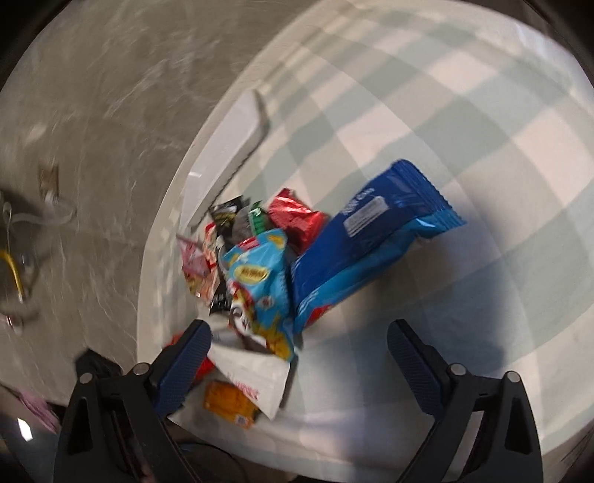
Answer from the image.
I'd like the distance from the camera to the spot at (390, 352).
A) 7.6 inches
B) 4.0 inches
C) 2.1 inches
B) 4.0 inches
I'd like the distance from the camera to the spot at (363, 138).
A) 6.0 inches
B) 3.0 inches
A) 6.0 inches
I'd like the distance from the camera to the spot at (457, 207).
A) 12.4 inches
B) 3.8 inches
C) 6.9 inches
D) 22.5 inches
B) 3.8 inches
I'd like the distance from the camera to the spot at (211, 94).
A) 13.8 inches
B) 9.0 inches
A) 13.8 inches
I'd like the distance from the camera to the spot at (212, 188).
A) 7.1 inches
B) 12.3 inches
B) 12.3 inches
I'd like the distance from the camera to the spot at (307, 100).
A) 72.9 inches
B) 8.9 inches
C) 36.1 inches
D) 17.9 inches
B) 8.9 inches
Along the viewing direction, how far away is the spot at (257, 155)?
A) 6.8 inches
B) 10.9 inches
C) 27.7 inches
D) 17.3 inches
B) 10.9 inches
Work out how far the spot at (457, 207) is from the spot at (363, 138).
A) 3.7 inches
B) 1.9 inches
A) 3.7 inches
